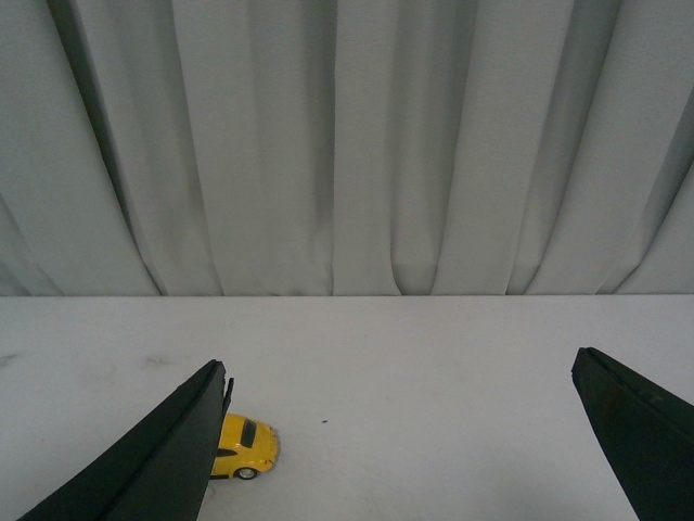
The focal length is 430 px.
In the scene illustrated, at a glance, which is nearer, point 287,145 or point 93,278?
point 287,145

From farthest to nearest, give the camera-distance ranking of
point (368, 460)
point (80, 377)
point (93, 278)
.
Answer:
point (93, 278), point (80, 377), point (368, 460)

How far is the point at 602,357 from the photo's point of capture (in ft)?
0.31

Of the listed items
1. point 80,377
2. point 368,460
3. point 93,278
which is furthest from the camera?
point 93,278

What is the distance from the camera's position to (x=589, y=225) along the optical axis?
0.49m

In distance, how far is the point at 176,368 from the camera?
469 mm

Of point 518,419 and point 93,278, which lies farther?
point 93,278

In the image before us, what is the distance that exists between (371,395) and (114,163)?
36.8 centimetres

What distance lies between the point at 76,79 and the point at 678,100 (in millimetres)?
583

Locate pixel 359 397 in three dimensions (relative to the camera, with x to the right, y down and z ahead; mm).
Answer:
(12, 132, 433)

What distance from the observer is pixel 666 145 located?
431 mm

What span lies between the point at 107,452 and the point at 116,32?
16.70 inches

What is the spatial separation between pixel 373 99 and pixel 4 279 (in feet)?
1.76

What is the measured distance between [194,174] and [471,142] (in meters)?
0.29

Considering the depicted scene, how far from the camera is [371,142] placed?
1.398 ft

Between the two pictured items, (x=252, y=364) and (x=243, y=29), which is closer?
(x=243, y=29)

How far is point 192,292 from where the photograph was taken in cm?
57.8

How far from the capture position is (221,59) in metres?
0.38

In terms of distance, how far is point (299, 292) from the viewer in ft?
1.89

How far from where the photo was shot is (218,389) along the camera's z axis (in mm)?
95

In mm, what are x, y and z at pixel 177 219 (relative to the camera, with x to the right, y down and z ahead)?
(-196, -53, 497)

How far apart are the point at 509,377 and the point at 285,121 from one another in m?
0.35

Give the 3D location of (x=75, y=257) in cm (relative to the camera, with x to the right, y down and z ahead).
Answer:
(-33.6, -1.0, 52.9)
